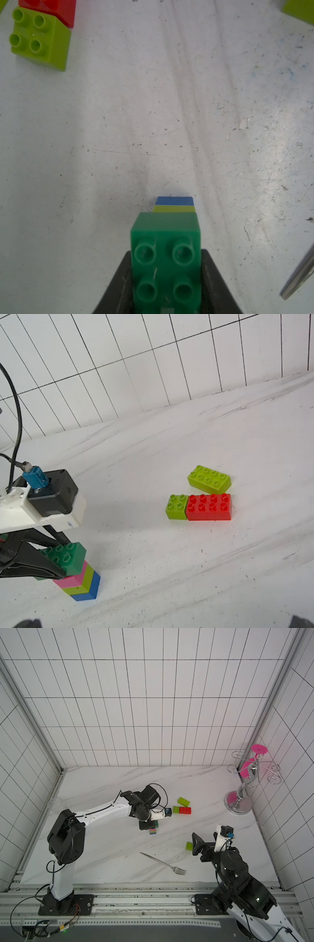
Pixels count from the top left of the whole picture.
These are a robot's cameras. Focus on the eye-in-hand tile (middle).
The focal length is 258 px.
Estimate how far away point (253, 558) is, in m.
0.324
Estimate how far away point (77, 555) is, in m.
0.325
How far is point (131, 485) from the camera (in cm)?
50.3
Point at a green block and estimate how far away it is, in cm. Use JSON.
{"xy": [83, 584], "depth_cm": 33.9}
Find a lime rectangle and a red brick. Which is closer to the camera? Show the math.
Lime rectangle: at (209, 478), depth ≈ 41.5 cm
Red brick: at (209, 507), depth ≈ 37.1 cm
Compare the depths: 37.1 < 41.5
Answer: red brick
